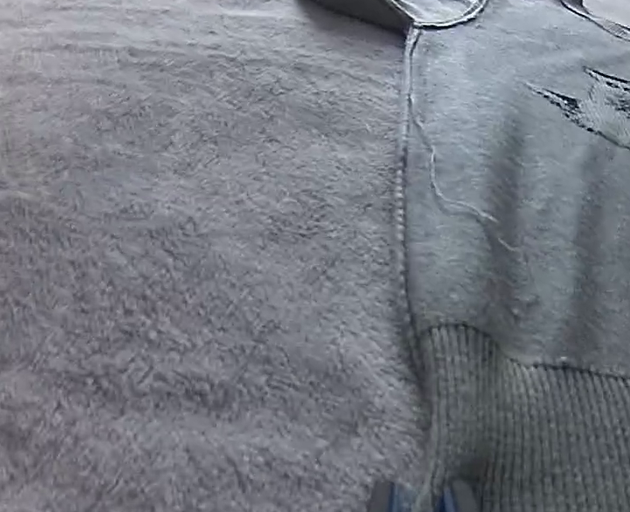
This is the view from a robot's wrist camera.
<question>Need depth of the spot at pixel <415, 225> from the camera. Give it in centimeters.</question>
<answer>24 centimeters</answer>
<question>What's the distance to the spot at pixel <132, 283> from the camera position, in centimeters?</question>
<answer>21 centimeters</answer>
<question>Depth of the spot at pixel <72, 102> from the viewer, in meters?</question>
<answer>0.28 meters</answer>
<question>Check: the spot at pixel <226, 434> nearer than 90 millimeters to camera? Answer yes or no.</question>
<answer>No</answer>
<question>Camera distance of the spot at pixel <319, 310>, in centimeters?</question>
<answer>21 centimeters</answer>
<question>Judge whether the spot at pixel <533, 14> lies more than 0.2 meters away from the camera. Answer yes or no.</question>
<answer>Yes</answer>
